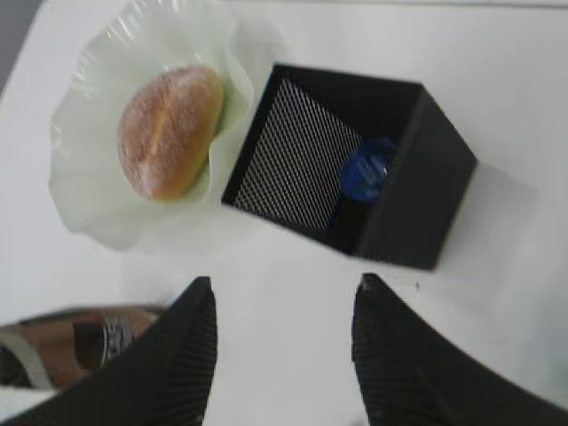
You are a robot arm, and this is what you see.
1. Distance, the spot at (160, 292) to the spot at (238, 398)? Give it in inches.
4.3 inches
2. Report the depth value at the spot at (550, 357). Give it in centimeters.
20.9 centimeters
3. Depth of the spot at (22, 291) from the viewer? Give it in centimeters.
46.9 centimeters
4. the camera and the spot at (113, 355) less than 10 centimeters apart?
No
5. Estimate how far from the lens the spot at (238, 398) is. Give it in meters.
0.298 meters
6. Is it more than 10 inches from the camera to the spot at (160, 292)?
Yes
